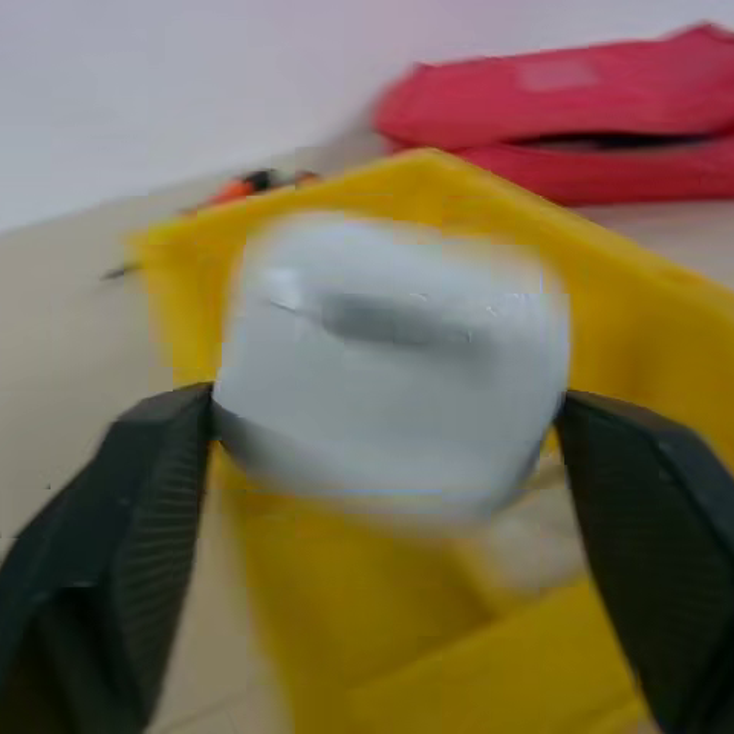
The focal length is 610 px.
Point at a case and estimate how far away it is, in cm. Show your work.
Position in the image: (390, 369)
Endpoints: (224, 341), (559, 405)
Span in pixels = sqrt((559 - 224)^2 + (405 - 341)^2) = 341 px
Actual span: about 5.1 cm
Distance from the camera = focal length * actual span / span in pixels = 610 * 5.1 / 341 = 9.1 cm
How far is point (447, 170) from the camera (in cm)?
24.0
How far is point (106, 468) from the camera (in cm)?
6.9
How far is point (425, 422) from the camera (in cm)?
9.0
